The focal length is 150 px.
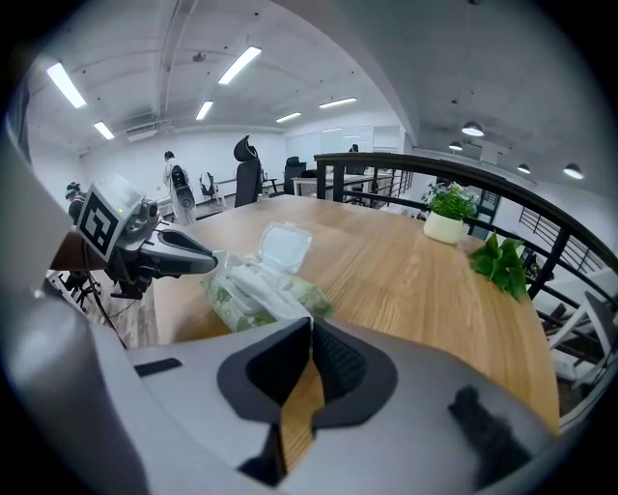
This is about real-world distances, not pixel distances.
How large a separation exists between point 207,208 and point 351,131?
546.1 cm

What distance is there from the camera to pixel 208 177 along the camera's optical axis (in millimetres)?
4156

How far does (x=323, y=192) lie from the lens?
40.71 inches

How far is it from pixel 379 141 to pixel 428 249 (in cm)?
547.2

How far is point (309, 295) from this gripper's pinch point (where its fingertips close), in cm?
6.4

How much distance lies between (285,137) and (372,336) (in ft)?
23.976

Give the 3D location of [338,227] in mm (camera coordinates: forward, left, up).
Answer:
(472, -85, 62)

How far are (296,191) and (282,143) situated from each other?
4953 millimetres

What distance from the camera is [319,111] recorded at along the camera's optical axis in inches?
162.57

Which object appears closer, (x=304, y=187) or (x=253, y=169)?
(x=253, y=169)

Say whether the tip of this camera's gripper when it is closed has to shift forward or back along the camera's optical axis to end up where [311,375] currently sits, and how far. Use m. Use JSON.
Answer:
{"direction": "forward", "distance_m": 0.024}

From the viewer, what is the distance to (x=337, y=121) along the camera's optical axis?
166.53 inches

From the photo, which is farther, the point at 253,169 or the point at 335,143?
the point at 335,143

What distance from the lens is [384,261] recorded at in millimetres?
310

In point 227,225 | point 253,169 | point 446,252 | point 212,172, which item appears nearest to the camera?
point 446,252

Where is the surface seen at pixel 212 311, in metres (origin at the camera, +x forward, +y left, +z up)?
(0.196, 0.160, -0.104)

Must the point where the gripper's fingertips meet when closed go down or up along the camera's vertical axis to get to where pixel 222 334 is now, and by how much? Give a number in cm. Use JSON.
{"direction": "down", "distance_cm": 6.8}

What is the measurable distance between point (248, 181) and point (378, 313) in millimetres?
1080

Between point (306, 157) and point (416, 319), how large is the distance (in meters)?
6.275

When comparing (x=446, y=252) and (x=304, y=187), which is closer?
(x=446, y=252)

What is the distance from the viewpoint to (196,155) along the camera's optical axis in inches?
142.61

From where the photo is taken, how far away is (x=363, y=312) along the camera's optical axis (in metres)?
0.203

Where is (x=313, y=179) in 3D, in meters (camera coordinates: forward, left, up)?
(1.963, -0.011, 0.957)

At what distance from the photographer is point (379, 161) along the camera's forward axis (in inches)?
26.41

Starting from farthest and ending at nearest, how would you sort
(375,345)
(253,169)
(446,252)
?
(253,169)
(446,252)
(375,345)

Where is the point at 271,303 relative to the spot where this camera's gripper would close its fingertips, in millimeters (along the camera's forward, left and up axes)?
(42, 37, -8)

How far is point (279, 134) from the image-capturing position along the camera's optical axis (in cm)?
531.4
